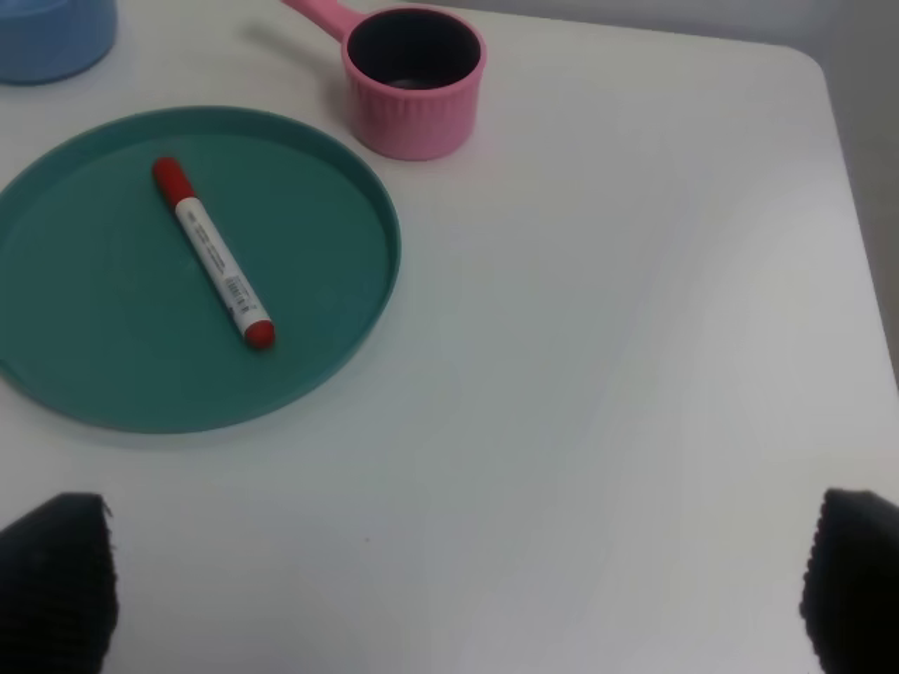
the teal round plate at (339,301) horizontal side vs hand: left
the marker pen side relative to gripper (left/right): left
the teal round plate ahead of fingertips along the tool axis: 35.1 centimetres
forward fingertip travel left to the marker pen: 35.5 centimetres
